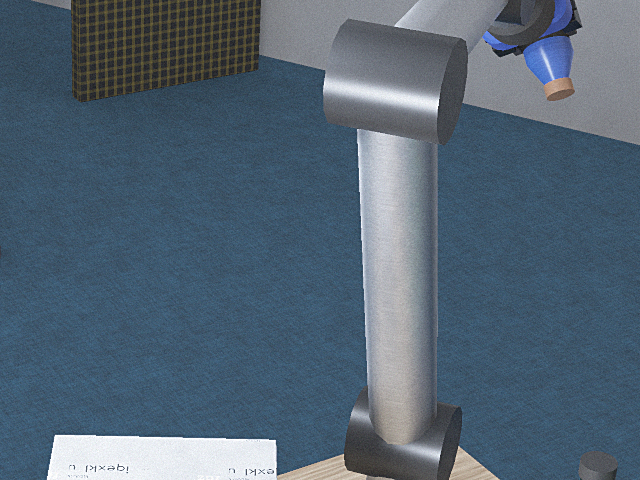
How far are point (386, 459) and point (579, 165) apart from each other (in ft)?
8.41

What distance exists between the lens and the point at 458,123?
4134 millimetres

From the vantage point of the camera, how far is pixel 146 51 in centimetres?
416.1

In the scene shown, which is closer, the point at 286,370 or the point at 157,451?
the point at 157,451

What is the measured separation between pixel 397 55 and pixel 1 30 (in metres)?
3.50

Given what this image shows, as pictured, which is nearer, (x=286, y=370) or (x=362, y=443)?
(x=362, y=443)

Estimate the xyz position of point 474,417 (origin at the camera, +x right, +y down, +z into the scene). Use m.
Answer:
(0.271, 0.312, 2.950)

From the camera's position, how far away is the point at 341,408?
2952 millimetres

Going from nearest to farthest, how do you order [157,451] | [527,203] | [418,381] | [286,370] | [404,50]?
[404,50], [157,451], [418,381], [286,370], [527,203]

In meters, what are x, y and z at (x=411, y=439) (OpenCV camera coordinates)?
(0.080, 0.173, 1.459)

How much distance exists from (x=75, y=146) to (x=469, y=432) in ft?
4.57

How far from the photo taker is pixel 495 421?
2942mm

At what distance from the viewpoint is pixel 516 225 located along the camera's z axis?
3.64 meters

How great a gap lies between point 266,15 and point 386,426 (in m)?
3.07

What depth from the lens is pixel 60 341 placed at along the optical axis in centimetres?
310.3

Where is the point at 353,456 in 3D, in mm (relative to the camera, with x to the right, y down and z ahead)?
(30, 191, 1482)

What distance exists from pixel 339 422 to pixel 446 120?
174.3cm

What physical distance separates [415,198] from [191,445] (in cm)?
25.5

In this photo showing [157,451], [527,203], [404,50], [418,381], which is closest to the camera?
[404,50]

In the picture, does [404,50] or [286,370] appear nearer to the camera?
[404,50]

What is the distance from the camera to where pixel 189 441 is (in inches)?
50.76

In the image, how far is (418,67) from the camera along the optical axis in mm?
1187

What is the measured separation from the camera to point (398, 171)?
4.096ft
